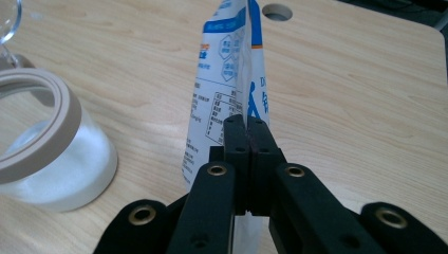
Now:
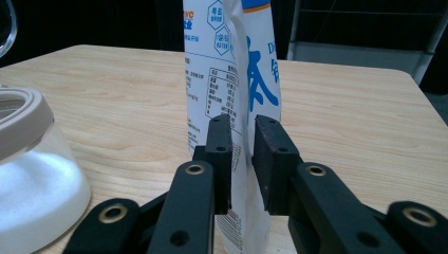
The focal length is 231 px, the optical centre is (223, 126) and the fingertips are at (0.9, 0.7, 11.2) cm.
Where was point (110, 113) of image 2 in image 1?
[120, 56]
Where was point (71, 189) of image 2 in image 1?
[103, 161]
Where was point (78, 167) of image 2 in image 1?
[105, 136]
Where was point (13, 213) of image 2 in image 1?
[63, 186]
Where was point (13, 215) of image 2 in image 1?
[63, 187]
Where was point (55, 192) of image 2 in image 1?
[91, 164]
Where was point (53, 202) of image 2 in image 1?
[91, 174]
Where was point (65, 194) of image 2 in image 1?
[99, 166]
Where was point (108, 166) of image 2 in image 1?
[126, 125]
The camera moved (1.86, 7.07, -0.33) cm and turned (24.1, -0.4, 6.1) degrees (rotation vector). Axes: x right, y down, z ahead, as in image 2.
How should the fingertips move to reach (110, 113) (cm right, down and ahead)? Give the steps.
Same point in image 1: (120, 56)
Lens distortion: small
Without the rotation = (120, 56) rotated by (-24.1, 0.4, -6.1) degrees = (123, 166)
Parallax in y = 166 - 113 = 53 px
Pixels from centre = 166 - 126 = 40 px
Depth = (focal length * move down - pixels from centre * move ahead) / parallax = (231 * 7.07 - 40 * (-0.33)) / 53 = (1633.17 - (-13.2)) / 53 = 1646.37 / 53 = 31.1 cm
Right of the camera ~ -15.4 cm
Down from the camera ~ -1.8 cm
Offset = (right, down, depth) - fingertips = (-15.4, -1.8, 31.1) - (0.9, 0.7, 11.2) = (-16.3, -2.5, 19.9) cm
Between the fingers? no
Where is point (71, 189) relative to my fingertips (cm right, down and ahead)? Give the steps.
Same point in image 1: (103, 161)
Lens distortion: small
Without the rotation = (103, 161) rotated by (-24.1, 0.4, -6.1) degrees = (94, 290)
Parallax in y = 290 - 189 = 101 px
Pixels from centre = 290 - 126 = 164 px
Depth = (focal length * move down - pixels from centre * move ahead) / parallax = (231 * 7.07 - 164 * (-0.33)) / 101 = (1633.17 - (-54.12)) / 101 = 1687.29 / 101 = 16.7 cm
Right of the camera ~ -11.2 cm
Down from the camera ~ 4.6 cm
Offset = (right, down, depth) - fingertips = (-11.2, 4.6, 16.7) - (0.9, 0.7, 11.2) = (-12.1, 3.9, 5.5) cm
Between the fingers? no
